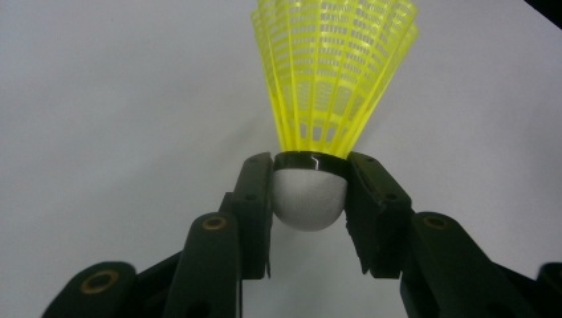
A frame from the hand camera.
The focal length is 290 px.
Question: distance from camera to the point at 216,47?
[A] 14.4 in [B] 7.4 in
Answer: B

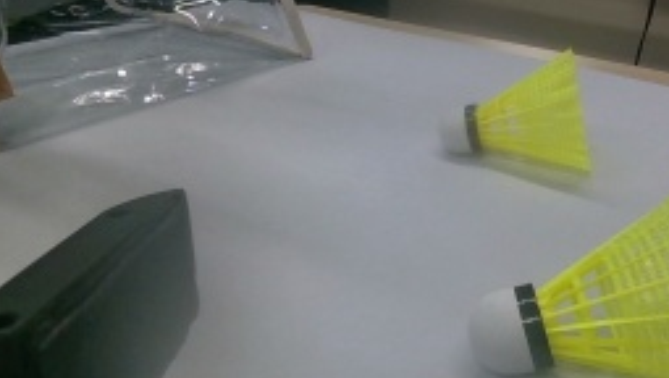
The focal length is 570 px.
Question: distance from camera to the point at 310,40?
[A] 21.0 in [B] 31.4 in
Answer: A

